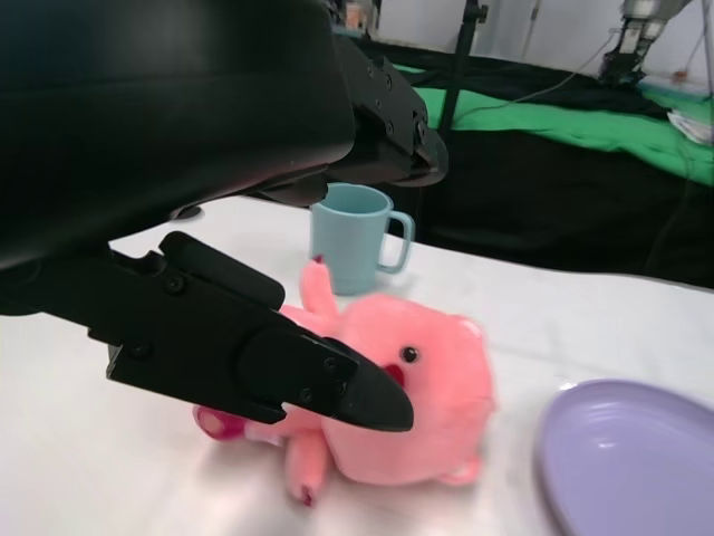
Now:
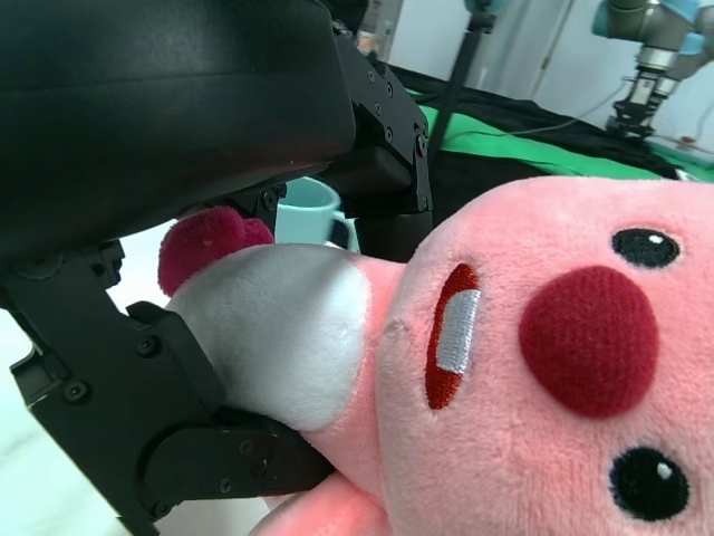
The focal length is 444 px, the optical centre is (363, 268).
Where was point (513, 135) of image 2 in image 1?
[514, 103]
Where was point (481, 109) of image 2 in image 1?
[481, 83]
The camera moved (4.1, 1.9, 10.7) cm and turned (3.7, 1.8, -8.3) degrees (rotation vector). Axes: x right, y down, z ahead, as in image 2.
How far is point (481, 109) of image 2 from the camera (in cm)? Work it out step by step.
In image 1: (481, 83)
Lens distortion: small
Corrected for the turn = (481, 83) rotated by (-3.7, -1.8, 8.3) degrees = (486, 134)
Parallax in y = 134 − 109 = 25 px
Pixels from centre = 134 − 268 = -134 px
Depth = (focal length × move down − pixels from centre × move ahead) / parallax = (444 × 1.9 − (-134) × 10.7) / 25 = (843.6 − (-1433.8)) / 25 = 2277.4 / 25 = 91.1 cm
